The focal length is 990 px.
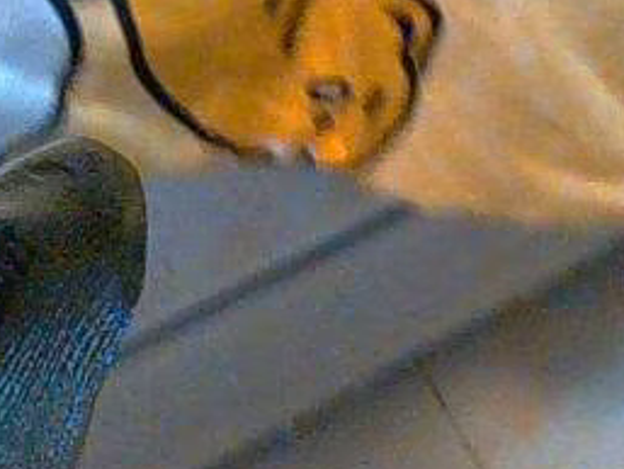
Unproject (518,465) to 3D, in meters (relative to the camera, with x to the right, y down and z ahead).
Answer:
(0.165, 0.183, 0.805)

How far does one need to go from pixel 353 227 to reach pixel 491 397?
0.333m

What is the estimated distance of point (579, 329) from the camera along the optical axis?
850mm

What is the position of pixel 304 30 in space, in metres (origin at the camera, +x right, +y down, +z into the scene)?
(-0.003, -0.079, 0.382)

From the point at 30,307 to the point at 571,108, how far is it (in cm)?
35.7

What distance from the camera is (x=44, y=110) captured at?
361 mm

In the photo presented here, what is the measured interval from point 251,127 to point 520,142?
0.370 feet

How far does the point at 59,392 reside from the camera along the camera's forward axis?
0.087 metres

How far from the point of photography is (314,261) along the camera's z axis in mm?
568

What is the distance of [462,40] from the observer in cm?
37.2

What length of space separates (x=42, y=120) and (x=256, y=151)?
3.78 inches

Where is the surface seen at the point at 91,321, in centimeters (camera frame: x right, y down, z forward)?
(-2.0, 0.8, 9.3)

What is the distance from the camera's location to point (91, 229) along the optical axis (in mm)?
90

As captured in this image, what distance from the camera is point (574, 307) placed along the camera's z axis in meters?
0.858

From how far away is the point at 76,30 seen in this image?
0.346 m

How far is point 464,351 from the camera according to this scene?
33.54 inches

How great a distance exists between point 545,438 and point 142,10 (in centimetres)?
57.8
